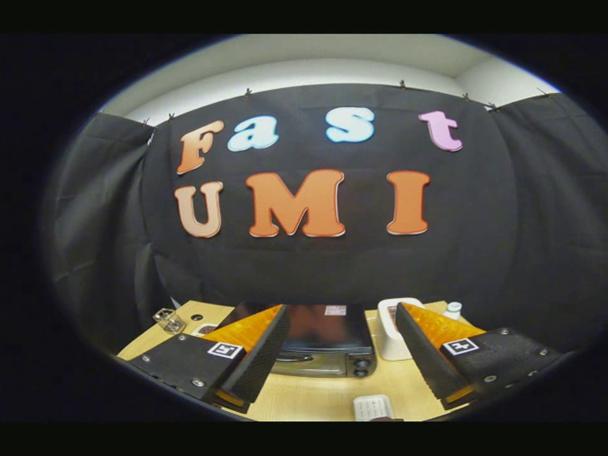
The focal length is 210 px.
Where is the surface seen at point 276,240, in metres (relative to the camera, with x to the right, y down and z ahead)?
(-0.118, 0.058, 0.871)

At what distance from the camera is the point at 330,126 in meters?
0.777

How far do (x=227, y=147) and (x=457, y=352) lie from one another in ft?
3.433

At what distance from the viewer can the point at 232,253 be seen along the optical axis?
0.920 meters

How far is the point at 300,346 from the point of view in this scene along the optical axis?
0.394m

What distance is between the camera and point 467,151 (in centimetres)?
67.9

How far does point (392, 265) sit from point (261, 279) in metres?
0.579

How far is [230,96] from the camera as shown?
0.840 metres

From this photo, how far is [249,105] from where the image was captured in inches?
32.66

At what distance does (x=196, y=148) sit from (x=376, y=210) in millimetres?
956

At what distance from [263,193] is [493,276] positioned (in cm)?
121.1

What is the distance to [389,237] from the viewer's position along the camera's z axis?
30.77 inches

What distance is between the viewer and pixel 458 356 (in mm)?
51

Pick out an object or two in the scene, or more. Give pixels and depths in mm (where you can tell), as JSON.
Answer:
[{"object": "small white bottle", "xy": [453, 310]}, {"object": "toaster oven", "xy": [324, 345], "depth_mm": 390}, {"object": "tabletop", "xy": [323, 399]}, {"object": "white container", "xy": [388, 329], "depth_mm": 429}]

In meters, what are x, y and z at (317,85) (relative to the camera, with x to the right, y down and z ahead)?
(0.020, -0.782, 0.763)
